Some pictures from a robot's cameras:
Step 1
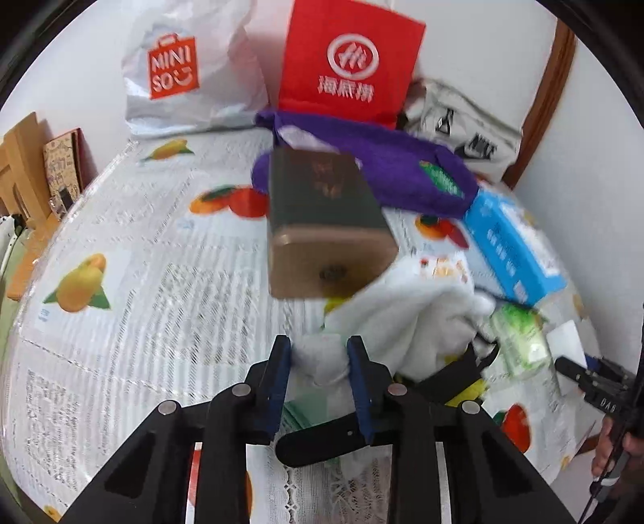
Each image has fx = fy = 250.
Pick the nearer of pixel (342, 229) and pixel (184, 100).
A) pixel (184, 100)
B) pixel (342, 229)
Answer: B
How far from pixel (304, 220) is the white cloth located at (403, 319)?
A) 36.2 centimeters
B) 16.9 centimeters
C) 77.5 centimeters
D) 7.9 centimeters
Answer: D
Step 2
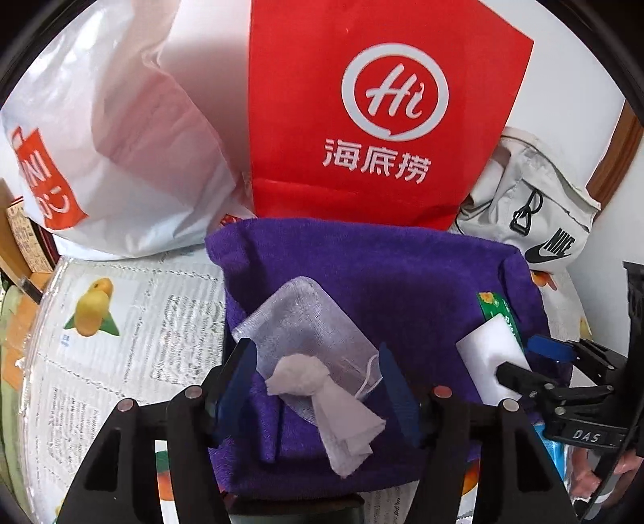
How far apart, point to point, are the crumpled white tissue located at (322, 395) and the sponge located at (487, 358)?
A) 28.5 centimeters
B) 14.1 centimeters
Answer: B
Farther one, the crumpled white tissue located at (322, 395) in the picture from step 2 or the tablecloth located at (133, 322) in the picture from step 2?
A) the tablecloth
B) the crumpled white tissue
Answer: A
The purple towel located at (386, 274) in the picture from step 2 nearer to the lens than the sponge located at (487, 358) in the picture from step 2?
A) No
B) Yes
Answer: A
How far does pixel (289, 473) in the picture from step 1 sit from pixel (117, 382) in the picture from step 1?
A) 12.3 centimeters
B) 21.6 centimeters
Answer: A
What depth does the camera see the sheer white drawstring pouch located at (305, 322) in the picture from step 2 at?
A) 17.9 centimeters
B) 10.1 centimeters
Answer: A
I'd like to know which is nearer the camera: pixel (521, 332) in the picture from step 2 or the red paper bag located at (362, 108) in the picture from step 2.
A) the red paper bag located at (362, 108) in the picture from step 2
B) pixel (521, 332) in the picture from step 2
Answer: A
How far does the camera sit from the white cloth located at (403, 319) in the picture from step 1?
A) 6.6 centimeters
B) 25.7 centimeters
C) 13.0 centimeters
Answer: C
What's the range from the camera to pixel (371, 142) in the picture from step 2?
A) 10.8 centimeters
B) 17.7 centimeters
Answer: B
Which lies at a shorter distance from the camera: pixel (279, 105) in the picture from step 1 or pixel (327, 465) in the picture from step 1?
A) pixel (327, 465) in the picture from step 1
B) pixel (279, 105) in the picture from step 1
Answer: A
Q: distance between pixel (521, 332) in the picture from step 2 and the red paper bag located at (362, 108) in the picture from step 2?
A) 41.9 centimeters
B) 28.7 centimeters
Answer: B
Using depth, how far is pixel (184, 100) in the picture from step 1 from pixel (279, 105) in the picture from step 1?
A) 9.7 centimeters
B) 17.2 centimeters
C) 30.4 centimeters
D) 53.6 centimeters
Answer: B
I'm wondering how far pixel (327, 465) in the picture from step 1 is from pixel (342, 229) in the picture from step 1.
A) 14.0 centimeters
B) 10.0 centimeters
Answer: A
